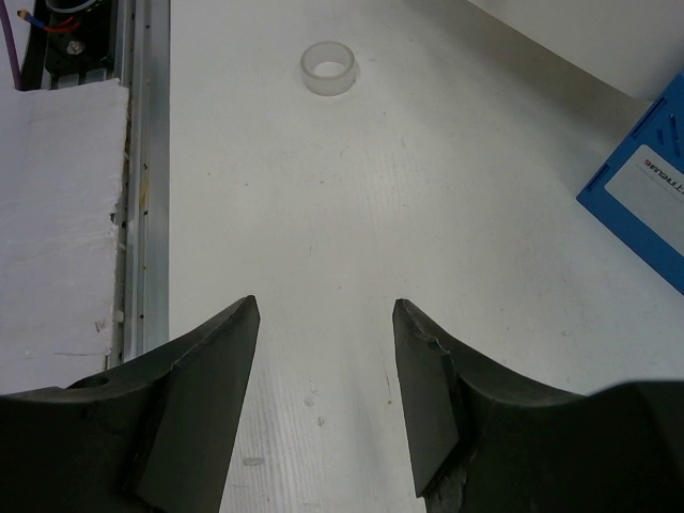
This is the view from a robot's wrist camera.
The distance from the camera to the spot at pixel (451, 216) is 33.3 cm.
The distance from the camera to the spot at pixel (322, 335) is 30.5 cm.
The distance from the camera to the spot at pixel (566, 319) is 29.5 cm.
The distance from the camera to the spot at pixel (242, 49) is 42.5 cm.
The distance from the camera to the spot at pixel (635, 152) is 26.1 cm.
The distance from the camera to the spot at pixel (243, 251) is 33.7 cm.
